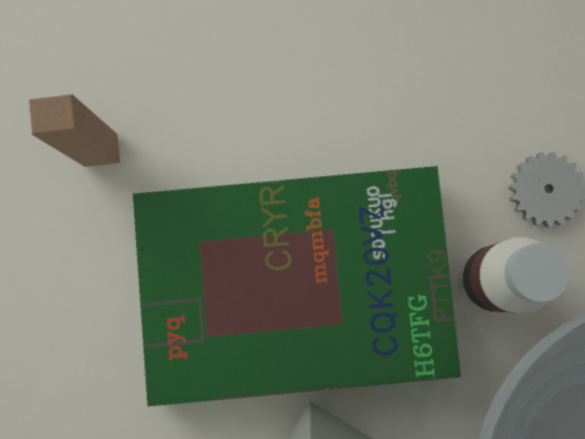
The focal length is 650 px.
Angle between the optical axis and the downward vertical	8 degrees
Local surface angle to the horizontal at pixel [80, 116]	90 degrees
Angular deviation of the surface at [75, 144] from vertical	0 degrees
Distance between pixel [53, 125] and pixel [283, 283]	158 mm
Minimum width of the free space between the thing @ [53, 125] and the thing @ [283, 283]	31 mm
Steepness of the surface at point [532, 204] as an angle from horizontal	0 degrees
